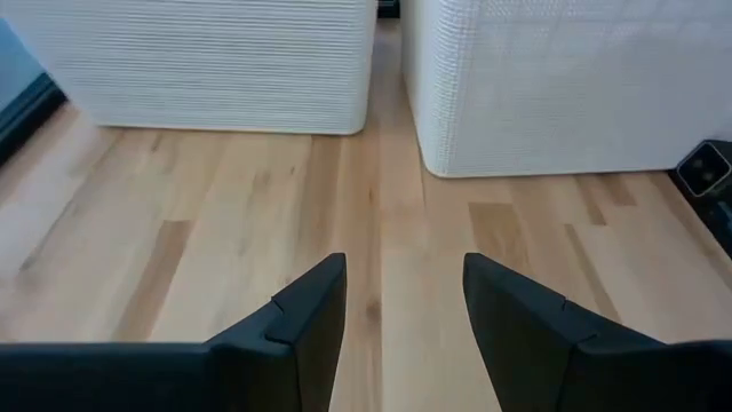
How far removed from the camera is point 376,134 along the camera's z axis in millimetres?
443

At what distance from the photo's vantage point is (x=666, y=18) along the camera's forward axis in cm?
26.1

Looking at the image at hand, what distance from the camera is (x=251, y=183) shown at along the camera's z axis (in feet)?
1.256

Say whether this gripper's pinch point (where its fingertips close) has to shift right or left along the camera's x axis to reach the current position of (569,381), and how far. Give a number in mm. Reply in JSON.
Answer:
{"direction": "right", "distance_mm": 22}

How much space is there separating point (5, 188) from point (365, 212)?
36.1cm

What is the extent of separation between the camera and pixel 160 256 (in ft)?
1.051

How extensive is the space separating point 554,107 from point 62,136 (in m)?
0.525

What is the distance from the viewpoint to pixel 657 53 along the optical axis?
0.282 m

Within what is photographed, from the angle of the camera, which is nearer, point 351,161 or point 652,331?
point 652,331

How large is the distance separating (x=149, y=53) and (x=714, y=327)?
1.803ft

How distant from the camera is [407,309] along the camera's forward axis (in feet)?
0.969

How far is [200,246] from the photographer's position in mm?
328

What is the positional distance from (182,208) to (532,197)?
35.0 cm

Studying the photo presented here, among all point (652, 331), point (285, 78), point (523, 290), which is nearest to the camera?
point (523, 290)

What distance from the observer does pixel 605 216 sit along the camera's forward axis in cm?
36.5

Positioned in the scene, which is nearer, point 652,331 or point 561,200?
point 652,331

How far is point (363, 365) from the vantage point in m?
0.266

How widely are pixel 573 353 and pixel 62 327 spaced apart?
347 mm

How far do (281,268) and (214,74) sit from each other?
8.35 inches

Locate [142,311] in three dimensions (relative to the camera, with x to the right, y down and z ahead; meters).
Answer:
(-0.177, 0.080, 0.286)

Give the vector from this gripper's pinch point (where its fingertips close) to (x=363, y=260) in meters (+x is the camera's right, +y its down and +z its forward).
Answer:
(-0.016, 0.025, 0.216)

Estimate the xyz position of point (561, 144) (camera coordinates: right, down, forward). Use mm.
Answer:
(186, -63, 358)

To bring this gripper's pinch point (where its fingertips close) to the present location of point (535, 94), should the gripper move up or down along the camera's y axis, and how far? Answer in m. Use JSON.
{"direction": "up", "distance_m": 0.115}

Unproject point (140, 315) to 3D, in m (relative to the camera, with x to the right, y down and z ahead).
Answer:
(-0.177, 0.082, 0.284)

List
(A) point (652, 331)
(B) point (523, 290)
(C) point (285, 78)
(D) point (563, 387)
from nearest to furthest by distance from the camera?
(D) point (563, 387) < (B) point (523, 290) < (A) point (652, 331) < (C) point (285, 78)

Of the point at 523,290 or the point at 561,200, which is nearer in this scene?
the point at 523,290

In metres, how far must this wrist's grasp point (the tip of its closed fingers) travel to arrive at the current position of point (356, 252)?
0.223
